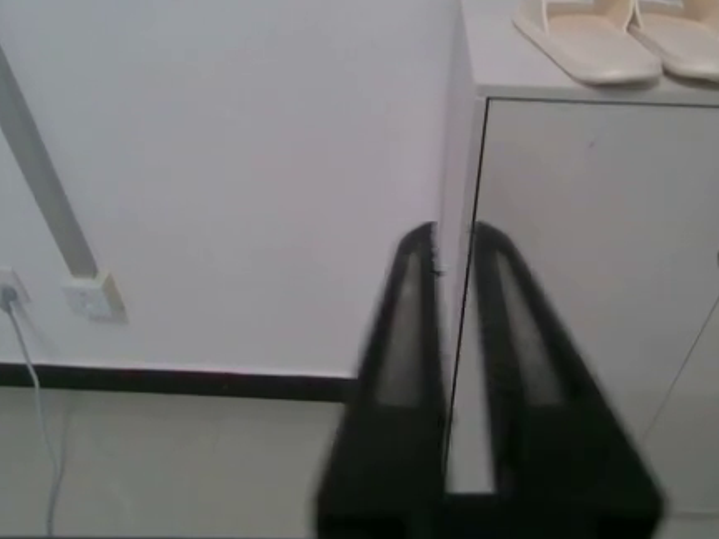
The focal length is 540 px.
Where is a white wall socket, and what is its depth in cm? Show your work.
Pixel: (90, 293)
Edge pixels: (70, 305), (119, 294)
Apparent span = √((119 - 70)² + (305 - 294)²) = 50 px
Real span ≈ 7.3 cm
Depth = focal length × real span / apparent span = 540 × 7.3 / 50 = 78.8 cm
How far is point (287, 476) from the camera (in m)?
0.84
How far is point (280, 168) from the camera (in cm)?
66.7
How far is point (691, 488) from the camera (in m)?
0.69
